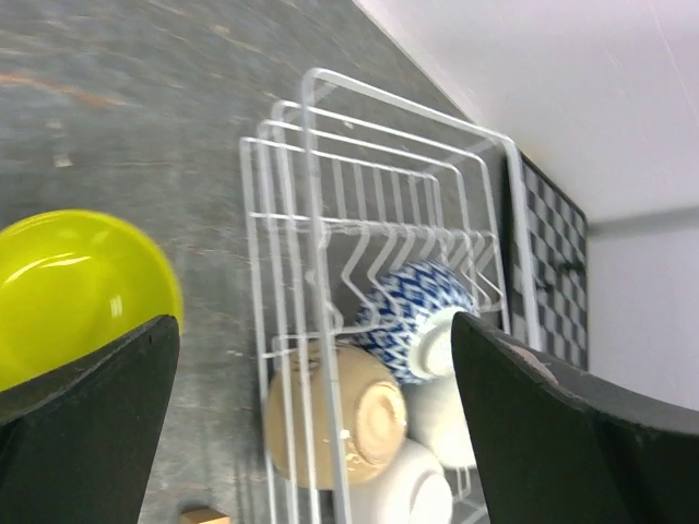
(1) The spot at (176,483): more than 19 cm from the lens or not? Return a boolean.
Solution: True
(2) The lime bowl @ (55,295): more than 40 cm from the lens or not? Return a boolean.
Solution: False
(3) The spot at (697,395): more than 120 cm from the lens or not? Return a boolean.
Solution: False
(4) The spot at (460,117): more than 90 cm from the lens or not? Return a boolean.
Solution: False
